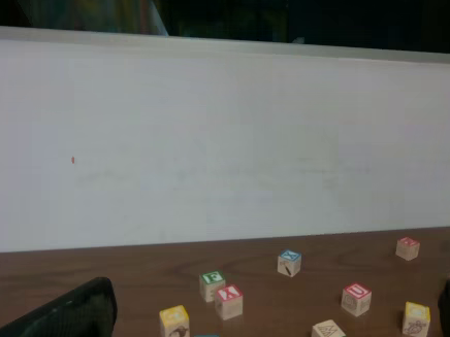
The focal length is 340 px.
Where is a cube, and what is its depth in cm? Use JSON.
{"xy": [174, 318], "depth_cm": 41.0}
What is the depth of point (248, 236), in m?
0.682
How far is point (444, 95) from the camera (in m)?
0.681
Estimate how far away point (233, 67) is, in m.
0.583
